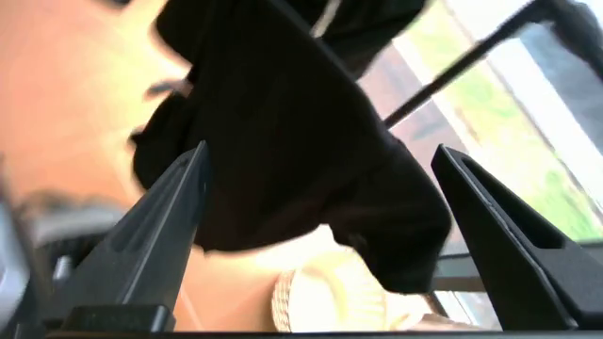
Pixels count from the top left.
depth from camera for the point at (33, 181)
0.982 m
